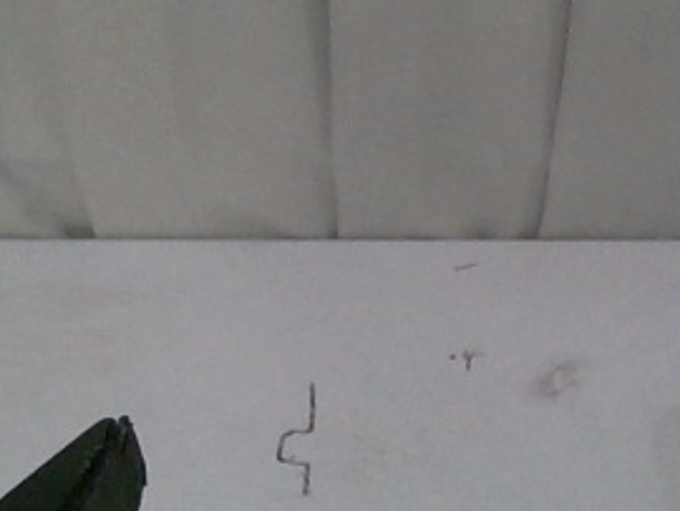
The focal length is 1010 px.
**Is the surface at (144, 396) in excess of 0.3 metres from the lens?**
Yes.

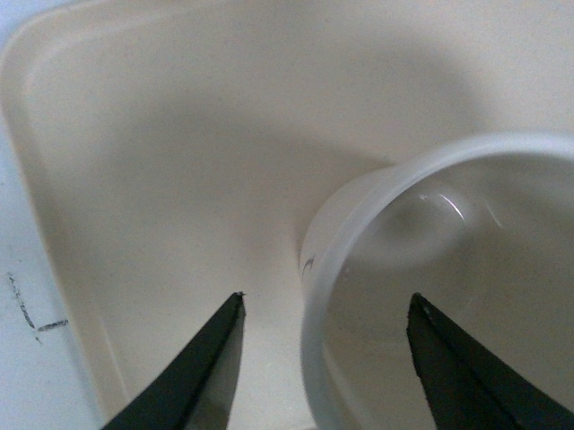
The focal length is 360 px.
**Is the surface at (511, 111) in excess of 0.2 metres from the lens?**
No.

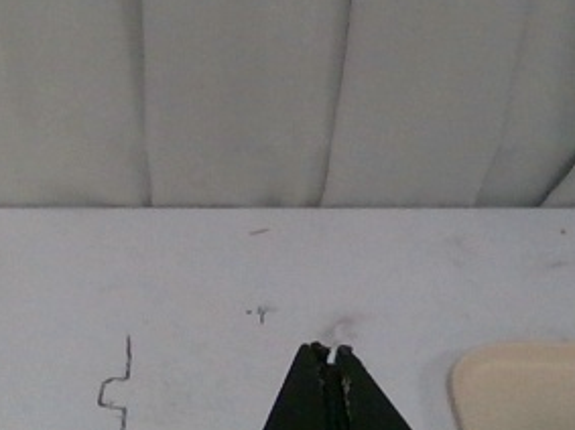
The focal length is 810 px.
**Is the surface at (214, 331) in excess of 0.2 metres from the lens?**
Yes.

